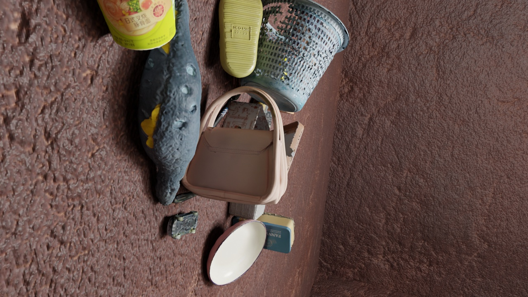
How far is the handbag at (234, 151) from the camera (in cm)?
74.1
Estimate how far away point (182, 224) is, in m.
0.71
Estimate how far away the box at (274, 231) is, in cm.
104.9
